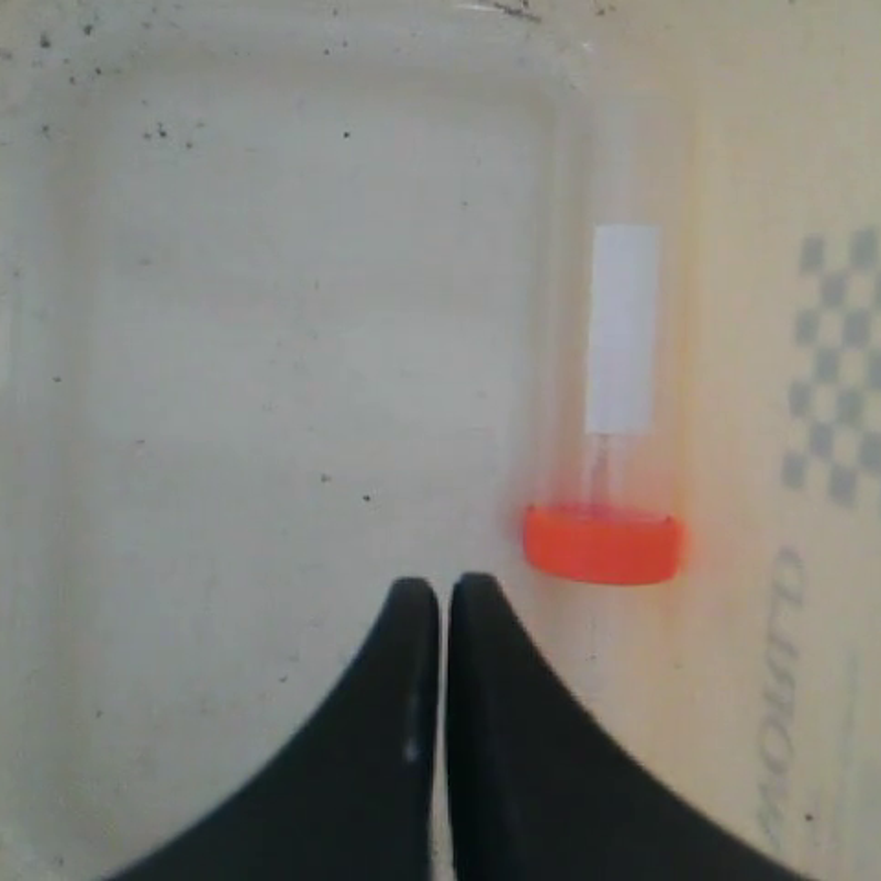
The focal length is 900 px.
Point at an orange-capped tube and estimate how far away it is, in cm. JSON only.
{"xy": [602, 524], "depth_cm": 19.1}
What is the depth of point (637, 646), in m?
0.21
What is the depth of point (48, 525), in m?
0.19
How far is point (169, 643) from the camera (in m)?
0.20
